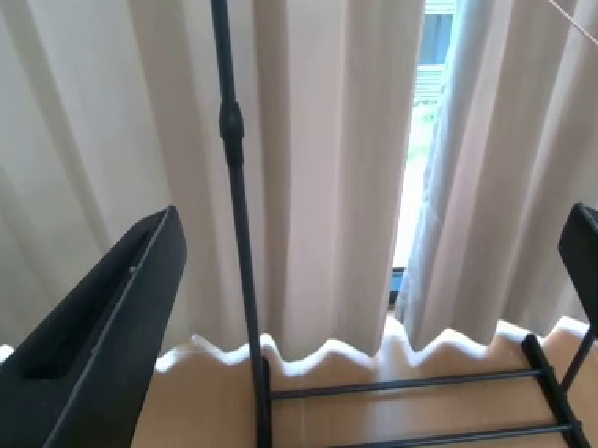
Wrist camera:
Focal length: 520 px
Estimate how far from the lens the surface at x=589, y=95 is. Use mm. About 985 mm from the camera.
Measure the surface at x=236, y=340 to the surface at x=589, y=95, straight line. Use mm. About 1017 mm, straight-line.
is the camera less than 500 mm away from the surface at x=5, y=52 no
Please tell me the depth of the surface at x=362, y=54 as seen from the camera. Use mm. The depth is 919 mm.
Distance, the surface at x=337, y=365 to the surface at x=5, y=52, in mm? About 1018 mm apart.
